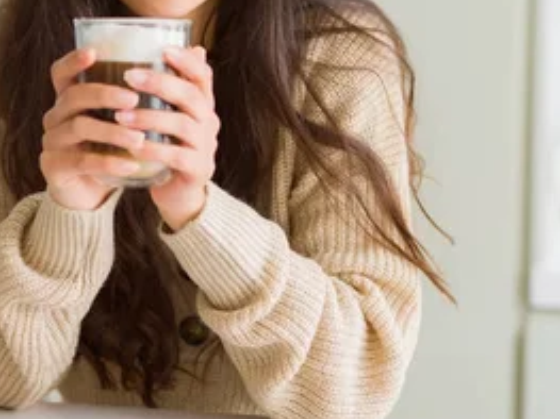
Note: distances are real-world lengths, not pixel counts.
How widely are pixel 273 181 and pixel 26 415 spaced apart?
1.36ft

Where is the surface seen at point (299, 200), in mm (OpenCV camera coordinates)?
(21, -10, 1506)

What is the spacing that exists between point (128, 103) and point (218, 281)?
0.75 ft

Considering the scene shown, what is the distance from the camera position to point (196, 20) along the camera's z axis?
5.45 feet

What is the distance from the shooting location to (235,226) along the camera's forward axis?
1.27m

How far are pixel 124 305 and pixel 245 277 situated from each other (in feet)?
1.11

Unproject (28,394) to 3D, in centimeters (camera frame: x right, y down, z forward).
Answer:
(-26, 19, 137)

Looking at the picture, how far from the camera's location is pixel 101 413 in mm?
1315

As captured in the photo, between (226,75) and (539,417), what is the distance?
1.02m

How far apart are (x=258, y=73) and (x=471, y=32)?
84 centimetres

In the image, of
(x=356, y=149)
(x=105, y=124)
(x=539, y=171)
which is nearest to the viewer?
(x=105, y=124)

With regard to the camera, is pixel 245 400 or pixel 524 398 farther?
pixel 524 398

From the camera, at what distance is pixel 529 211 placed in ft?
7.54

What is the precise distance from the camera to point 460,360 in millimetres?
2327

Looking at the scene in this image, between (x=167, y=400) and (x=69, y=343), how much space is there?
8.7 inches

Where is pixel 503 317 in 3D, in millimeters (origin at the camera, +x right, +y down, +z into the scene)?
(374, 182, 2312)

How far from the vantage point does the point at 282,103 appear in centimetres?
151

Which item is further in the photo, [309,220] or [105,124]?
[309,220]

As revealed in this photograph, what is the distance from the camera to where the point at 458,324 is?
7.62 ft

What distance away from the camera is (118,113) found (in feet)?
3.74

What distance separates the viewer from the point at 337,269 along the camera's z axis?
4.66ft

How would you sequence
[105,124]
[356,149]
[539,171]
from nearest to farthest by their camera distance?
[105,124] < [356,149] < [539,171]

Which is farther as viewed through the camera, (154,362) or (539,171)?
(539,171)
